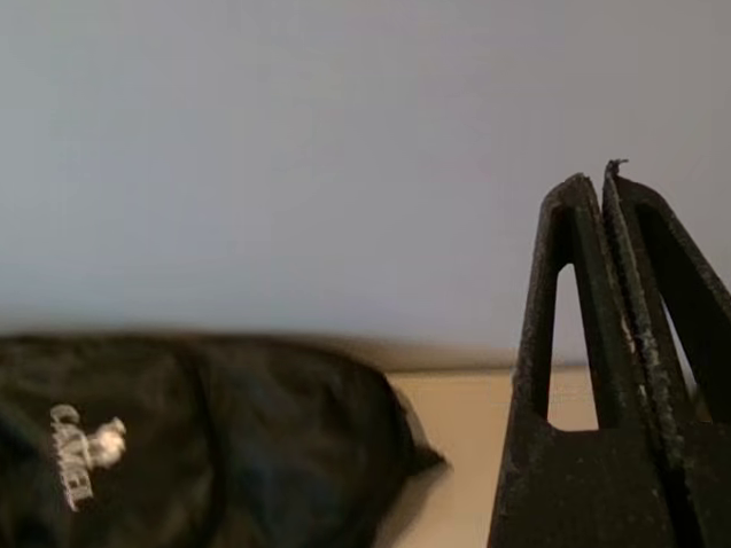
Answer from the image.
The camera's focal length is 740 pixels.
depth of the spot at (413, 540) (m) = 0.788
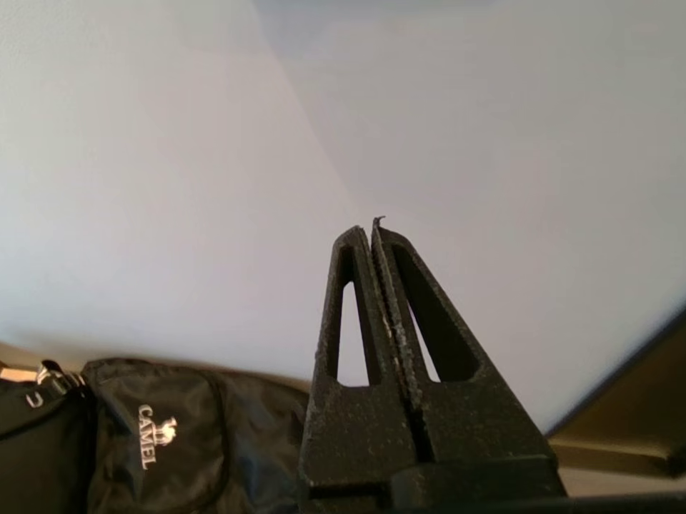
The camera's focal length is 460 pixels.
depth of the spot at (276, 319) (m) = 0.659
